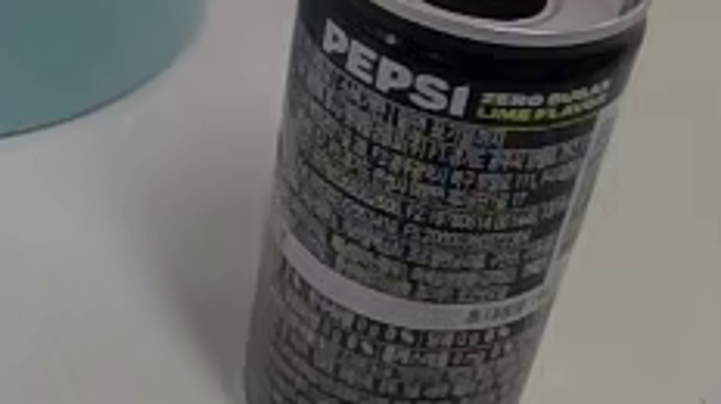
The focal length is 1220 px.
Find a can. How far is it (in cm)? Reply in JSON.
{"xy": [455, 76], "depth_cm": 16.6}
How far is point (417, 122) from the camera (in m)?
0.171
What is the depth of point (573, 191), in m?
0.185
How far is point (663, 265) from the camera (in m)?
0.283
